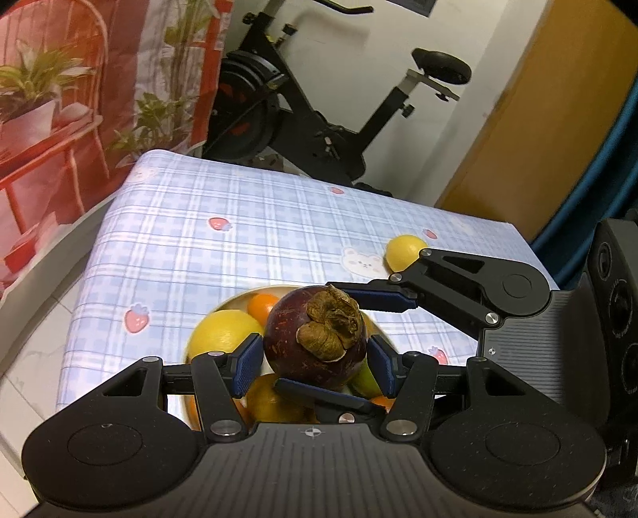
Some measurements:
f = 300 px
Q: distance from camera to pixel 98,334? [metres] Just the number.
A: 0.193
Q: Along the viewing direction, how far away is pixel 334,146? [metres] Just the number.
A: 1.070
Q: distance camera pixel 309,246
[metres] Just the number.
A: 0.349
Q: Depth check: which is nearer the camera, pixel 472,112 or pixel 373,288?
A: pixel 373,288
